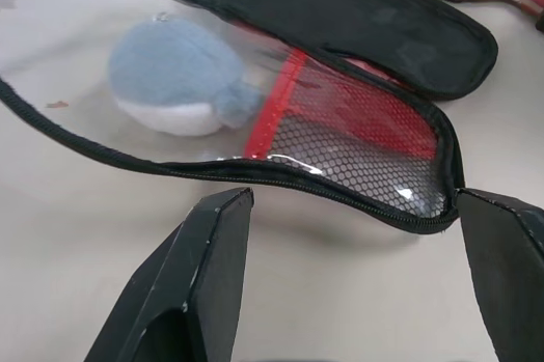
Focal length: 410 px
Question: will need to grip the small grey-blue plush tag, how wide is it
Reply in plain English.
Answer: Just about 8.3cm.

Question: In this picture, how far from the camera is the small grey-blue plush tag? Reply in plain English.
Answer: Its depth is about 21.4cm.

